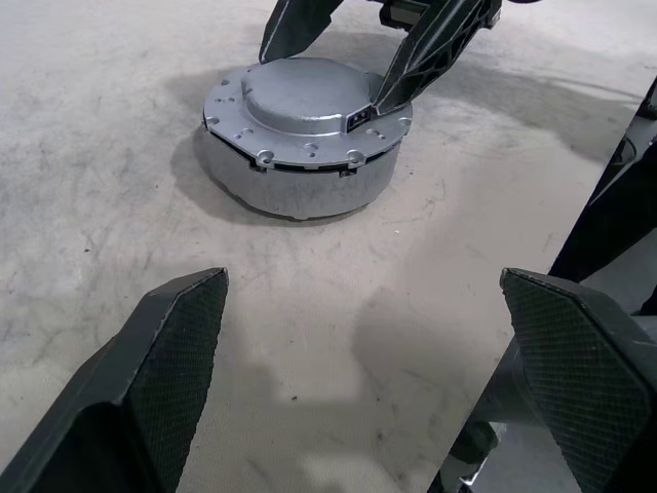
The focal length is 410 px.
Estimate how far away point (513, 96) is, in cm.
28.1
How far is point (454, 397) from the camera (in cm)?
13.4
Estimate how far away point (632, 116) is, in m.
0.276
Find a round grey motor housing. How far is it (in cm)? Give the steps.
Pixel: (295, 143)
Endpoints: (205, 106), (393, 165)
Size in pixels = √((393 − 205)² + (165 − 106)²) = 197 px
Real size ≈ 8.8 cm
Depth = focal length × real size ÷ size in pixels = 410 × 8.8 ÷ 197 = 18.3 cm
